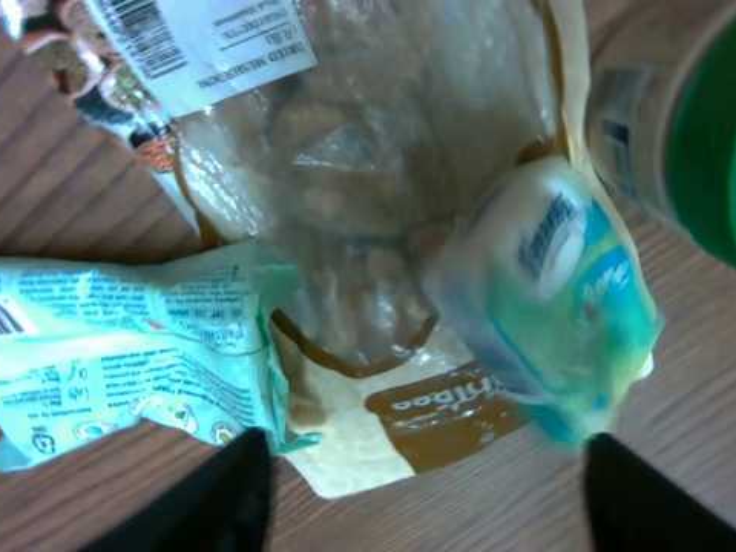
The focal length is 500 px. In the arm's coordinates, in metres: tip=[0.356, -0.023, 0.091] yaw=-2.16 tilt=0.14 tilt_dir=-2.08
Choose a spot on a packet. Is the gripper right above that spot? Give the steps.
Packet: at (101, 345)
Where the gripper would land: (409, 288)
Error right in the picture ≈ -0.098 m
Error up in the picture ≈ -0.014 m
Picture right, in the arm's axes = (cos(yaw), sin(yaw)) = (cos(-2.16), sin(-2.16)) = (-0.556, -0.831)
Picture up, in the arm's axes = (-sin(yaw), cos(yaw)) = (0.831, -0.556)
Move = error right * picture right + error up * picture up = -0.098 * (-0.556, -0.831) + (-0.014) * (0.831, -0.556) = (0.043, 0.089) m
Target = tip + move = (0.356, -0.023) + (0.043, 0.089) = (0.399, 0.066) m
Length of the move = sqrt(0.043^2 + 0.089^2) = 0.099 m
Lined up (within 0.02 m)? 0.099 >= 0.02, so no
